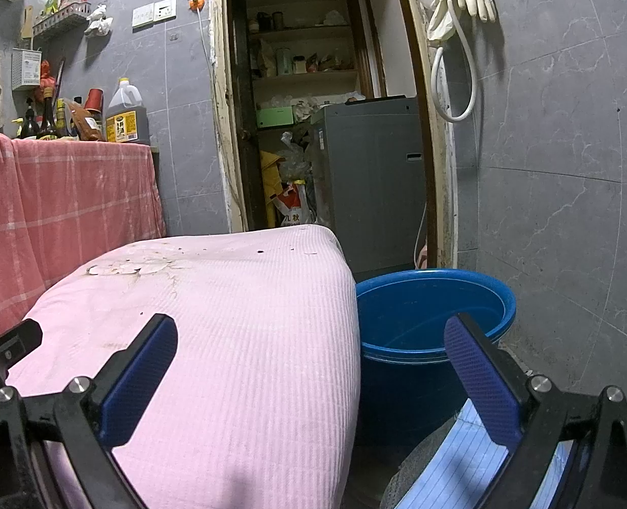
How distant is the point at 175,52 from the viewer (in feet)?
2.549

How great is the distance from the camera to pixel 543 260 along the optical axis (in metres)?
0.661

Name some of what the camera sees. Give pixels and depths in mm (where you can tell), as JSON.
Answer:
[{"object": "oil jug", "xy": [126, 115], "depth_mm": 748}, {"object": "blue bucket", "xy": [430, 307], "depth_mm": 524}, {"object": "grey tiled wall", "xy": [592, 185]}, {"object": "grey appliance", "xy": [374, 170], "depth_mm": 1295}]

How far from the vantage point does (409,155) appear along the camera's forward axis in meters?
1.296

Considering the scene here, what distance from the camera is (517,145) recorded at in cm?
69.4

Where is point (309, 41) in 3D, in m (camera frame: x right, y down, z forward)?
(-0.023, -1.541, 1.890)

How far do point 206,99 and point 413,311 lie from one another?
32.72 inches

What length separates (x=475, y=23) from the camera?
0.679 metres

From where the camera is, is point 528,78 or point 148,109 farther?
point 148,109

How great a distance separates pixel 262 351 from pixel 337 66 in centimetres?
223.6

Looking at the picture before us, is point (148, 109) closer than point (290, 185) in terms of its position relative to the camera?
Yes

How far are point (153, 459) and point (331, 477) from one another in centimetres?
10.0

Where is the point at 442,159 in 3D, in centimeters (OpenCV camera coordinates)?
(43.7, -31.3, 94.8)

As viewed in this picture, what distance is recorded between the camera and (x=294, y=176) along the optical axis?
1887 millimetres

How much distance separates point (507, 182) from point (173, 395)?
0.945 metres

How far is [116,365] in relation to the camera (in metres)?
0.076

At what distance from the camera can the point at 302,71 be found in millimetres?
1954

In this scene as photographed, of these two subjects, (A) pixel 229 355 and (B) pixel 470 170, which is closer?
(A) pixel 229 355
